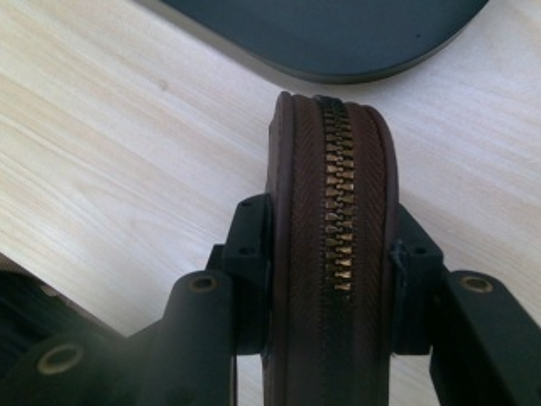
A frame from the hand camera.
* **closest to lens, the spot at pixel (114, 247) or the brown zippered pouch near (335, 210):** brown zippered pouch near (335, 210)
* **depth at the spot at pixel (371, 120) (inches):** 4
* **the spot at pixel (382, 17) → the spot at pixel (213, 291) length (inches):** 6
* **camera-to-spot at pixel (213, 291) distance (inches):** 3
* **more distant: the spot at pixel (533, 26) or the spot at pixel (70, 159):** spot at pixel (70, 159)
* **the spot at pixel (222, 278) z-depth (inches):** 3
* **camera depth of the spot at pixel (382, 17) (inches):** 7
